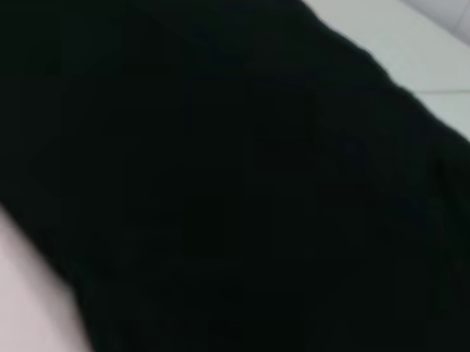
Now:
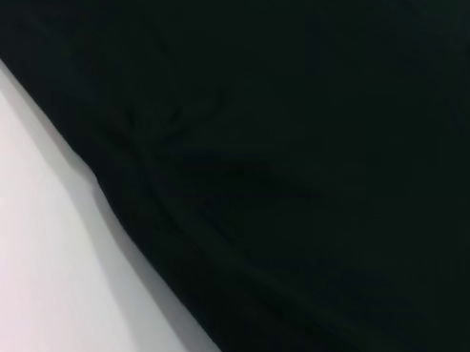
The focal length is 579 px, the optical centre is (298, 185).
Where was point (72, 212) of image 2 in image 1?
[43, 338]
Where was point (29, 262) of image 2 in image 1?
out of view
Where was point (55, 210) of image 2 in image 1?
[26, 337]
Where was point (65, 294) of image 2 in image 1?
out of view
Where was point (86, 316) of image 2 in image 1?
out of view
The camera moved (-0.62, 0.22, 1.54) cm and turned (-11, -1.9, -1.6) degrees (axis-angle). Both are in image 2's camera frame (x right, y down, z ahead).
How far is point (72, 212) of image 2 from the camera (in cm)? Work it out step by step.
In image 1: (43, 338)
Lens distortion: small
Corrected for the turn = (43, 338) rotated by (11, 1.9, 1.6) degrees = (70, 216)
Shift in y = 216 - 212 = 4 px, too small to triangulate
Depth by eye ≈ 24.2 cm
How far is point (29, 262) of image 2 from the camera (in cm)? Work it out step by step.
In image 1: out of view, so can't triangulate
Depth by eye ≈ 22.1 cm
